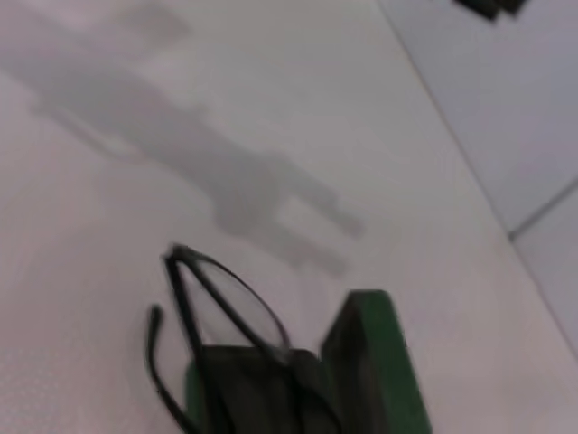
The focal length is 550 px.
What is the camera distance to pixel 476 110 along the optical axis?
0.448 metres

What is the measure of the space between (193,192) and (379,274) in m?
0.126

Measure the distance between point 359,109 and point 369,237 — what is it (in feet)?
0.441

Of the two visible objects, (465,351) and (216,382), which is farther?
(465,351)

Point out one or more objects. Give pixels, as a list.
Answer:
- green glasses case (376, 362)
- black glasses (233, 316)

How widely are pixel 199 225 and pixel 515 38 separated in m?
0.284

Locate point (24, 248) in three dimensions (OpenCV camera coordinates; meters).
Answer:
(-0.121, 0.013, 0.247)

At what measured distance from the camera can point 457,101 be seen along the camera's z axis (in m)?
0.466

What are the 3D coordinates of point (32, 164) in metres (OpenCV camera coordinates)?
(-0.131, -0.027, 0.275)

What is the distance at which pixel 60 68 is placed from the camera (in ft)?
1.061

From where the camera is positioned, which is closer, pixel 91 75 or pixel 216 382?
pixel 216 382

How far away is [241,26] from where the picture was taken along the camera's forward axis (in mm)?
443

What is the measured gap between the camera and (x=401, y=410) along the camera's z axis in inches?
7.71

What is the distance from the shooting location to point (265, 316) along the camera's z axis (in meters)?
0.286

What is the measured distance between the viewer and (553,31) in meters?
0.390

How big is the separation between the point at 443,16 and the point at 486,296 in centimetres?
24.8

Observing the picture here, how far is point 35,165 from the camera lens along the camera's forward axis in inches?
10.83
